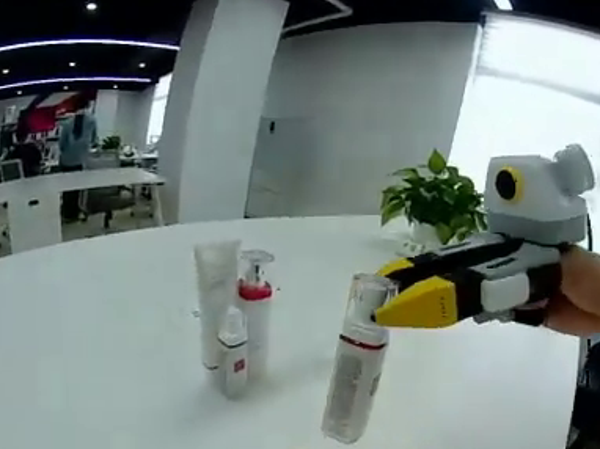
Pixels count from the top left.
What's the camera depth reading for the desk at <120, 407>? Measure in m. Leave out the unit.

0.31

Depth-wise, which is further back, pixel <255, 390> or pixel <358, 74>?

pixel <358, 74>

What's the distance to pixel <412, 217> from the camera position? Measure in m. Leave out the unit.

1.11

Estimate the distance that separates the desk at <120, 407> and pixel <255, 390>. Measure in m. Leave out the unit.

0.18

